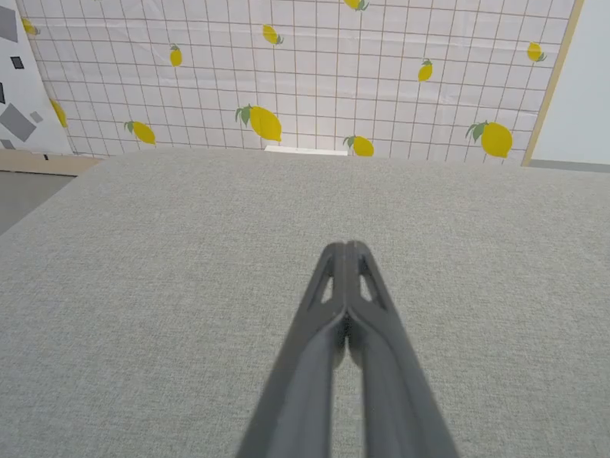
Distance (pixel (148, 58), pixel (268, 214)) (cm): 78.0
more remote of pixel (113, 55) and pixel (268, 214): pixel (113, 55)
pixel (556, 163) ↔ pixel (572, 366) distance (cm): 110.0
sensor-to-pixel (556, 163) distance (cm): 110.0
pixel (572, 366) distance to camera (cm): 22.5
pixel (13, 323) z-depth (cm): 27.5
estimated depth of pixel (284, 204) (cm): 38.4
